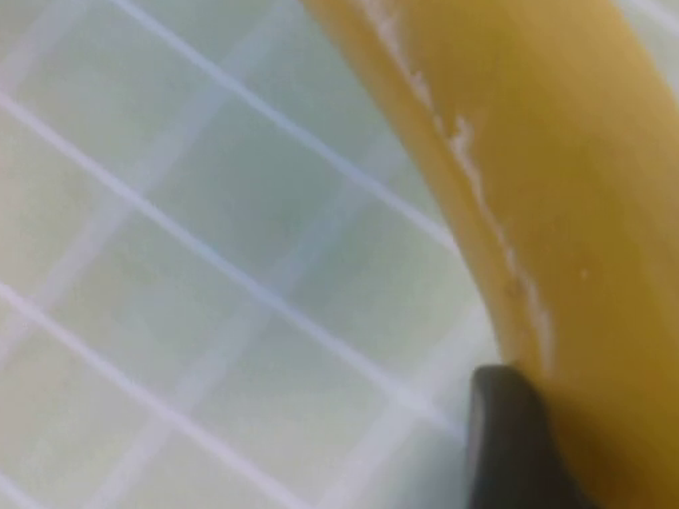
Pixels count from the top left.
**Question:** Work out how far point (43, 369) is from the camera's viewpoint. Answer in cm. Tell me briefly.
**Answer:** Roughly 23 cm from the viewpoint.

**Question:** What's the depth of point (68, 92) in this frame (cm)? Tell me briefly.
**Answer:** About 24 cm from the camera.

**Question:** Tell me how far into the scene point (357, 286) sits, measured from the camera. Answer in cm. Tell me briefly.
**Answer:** Approximately 23 cm.

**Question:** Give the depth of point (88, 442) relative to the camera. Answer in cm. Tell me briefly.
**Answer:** 23 cm.

